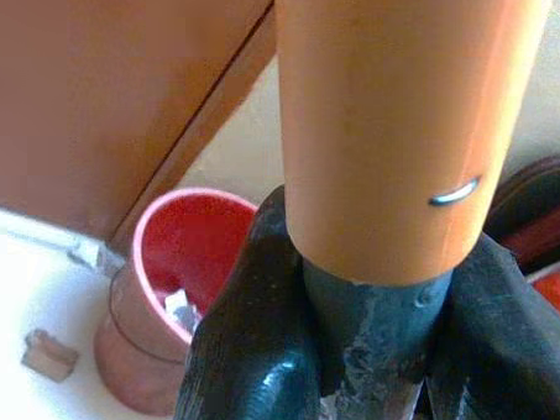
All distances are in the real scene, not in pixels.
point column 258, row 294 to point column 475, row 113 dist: 35 mm
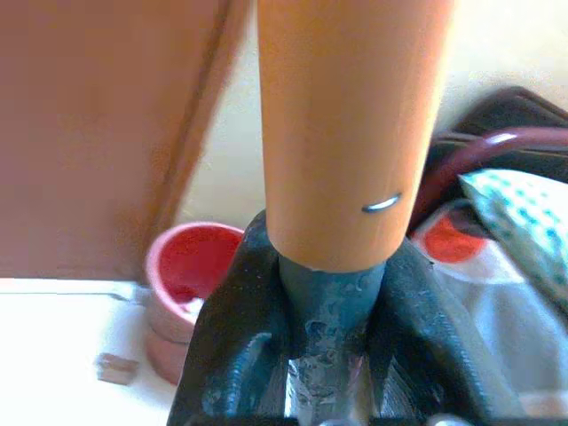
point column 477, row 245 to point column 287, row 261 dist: 738 mm
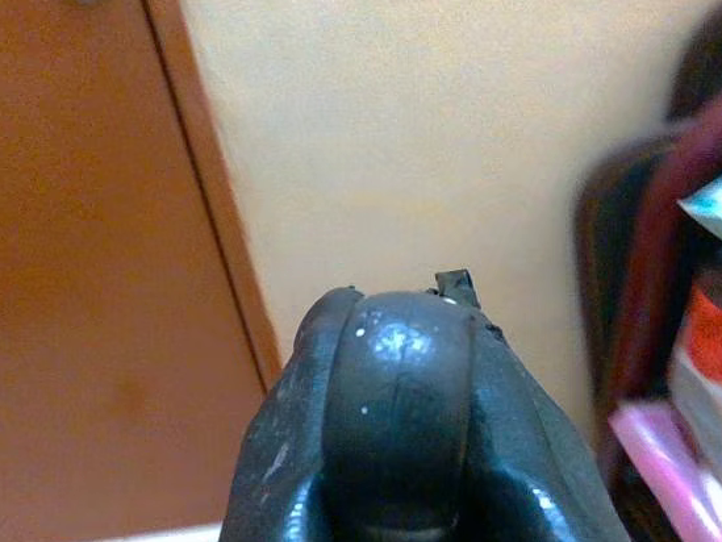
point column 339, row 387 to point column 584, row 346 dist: 792 mm
